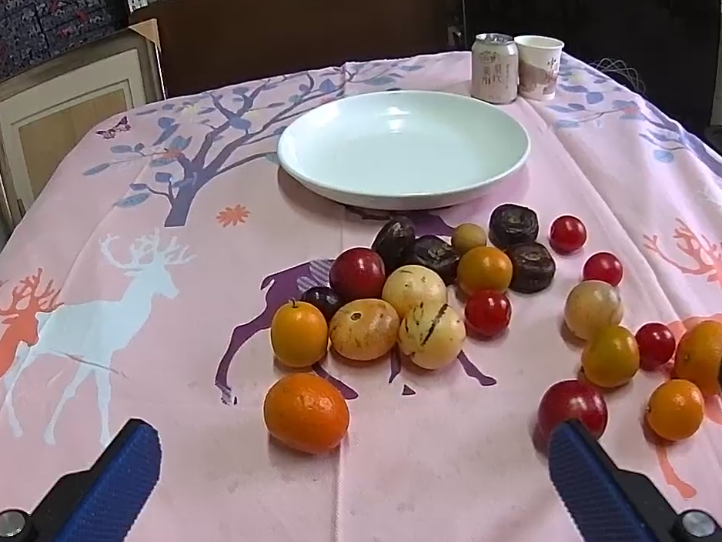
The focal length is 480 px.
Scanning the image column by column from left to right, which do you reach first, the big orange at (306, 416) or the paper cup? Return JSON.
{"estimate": "the big orange"}

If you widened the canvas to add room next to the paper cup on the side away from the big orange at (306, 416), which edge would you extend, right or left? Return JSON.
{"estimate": "right"}

